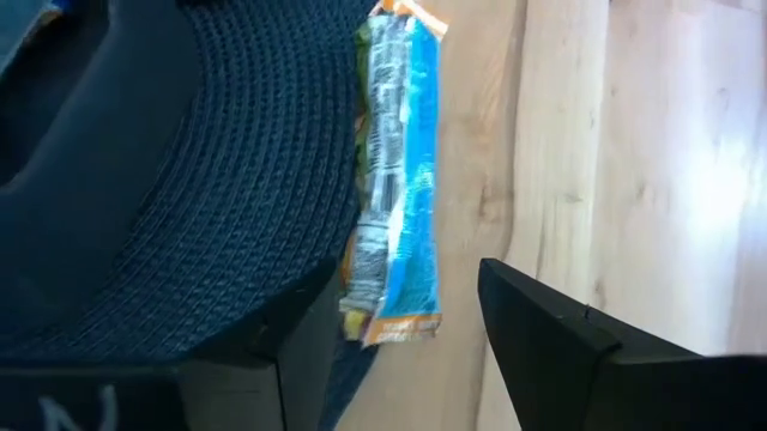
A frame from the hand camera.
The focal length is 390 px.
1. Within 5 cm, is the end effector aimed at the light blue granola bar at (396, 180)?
yes
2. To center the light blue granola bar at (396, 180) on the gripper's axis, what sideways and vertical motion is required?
left: 0.6 cm; up: 2.3 cm
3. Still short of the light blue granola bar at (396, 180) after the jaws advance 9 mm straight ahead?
yes
